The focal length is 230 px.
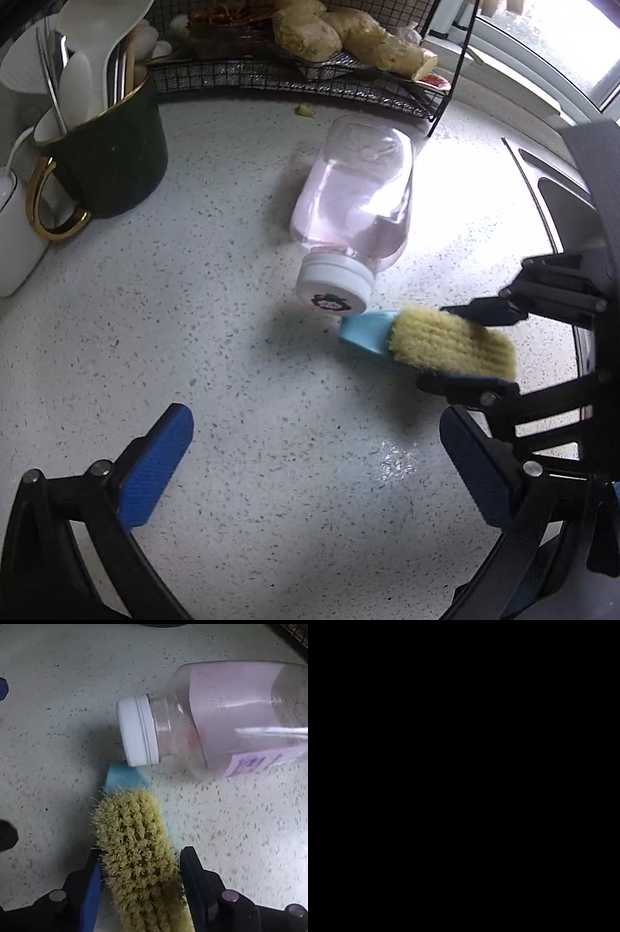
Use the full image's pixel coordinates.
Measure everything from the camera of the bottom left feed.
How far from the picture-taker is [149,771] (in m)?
0.150

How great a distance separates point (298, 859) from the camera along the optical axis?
12.6 cm

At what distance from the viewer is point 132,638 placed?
204mm

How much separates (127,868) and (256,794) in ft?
0.319

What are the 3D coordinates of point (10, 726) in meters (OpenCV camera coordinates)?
(-0.127, -0.049, 0.171)

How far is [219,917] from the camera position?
6.9 cm

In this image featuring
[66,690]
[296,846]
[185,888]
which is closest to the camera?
[185,888]

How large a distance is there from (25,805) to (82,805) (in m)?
0.046

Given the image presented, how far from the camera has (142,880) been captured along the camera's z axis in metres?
0.100

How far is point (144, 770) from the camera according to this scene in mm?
151

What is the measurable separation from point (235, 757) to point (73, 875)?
0.098 m

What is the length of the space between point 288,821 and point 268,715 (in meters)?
0.075

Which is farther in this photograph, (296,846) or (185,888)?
(296,846)

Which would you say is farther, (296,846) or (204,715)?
(296,846)

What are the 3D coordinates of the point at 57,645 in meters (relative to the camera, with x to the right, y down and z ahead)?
(-0.106, -0.152, 0.208)

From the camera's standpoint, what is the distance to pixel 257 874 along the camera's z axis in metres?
0.125

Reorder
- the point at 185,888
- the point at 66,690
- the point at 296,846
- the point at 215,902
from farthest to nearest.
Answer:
1. the point at 66,690
2. the point at 296,846
3. the point at 185,888
4. the point at 215,902

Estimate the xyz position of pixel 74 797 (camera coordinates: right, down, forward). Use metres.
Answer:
(-0.053, 0.013, 0.146)

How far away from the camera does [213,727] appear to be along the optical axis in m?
0.107

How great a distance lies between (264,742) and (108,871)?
10.3cm

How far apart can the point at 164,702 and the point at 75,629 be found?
0.656 feet

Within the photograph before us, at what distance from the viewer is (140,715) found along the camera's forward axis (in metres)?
0.112

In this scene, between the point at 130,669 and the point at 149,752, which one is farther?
the point at 130,669
